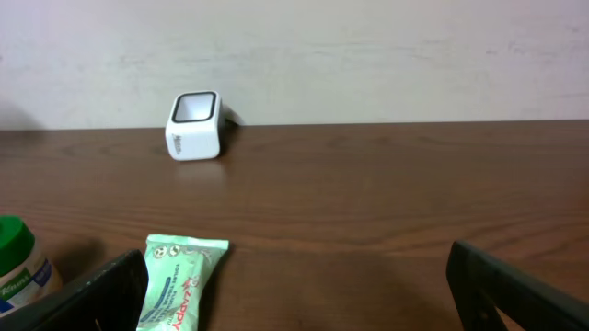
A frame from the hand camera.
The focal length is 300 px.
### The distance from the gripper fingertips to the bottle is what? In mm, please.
287

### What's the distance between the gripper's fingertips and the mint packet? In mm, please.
220

